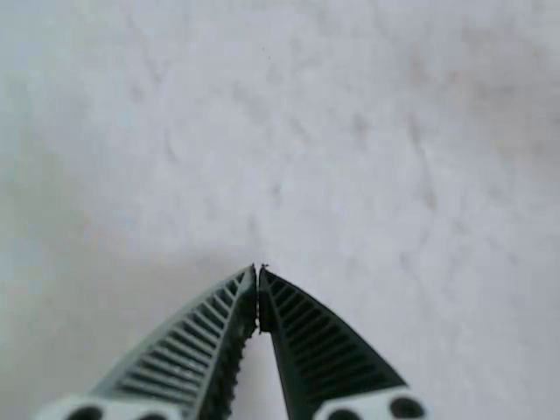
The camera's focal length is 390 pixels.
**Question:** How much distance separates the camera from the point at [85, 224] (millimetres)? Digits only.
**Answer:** 148

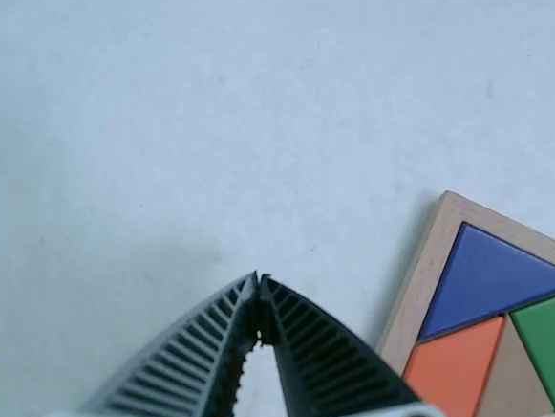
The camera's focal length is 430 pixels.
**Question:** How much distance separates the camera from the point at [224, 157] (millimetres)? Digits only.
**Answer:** 178

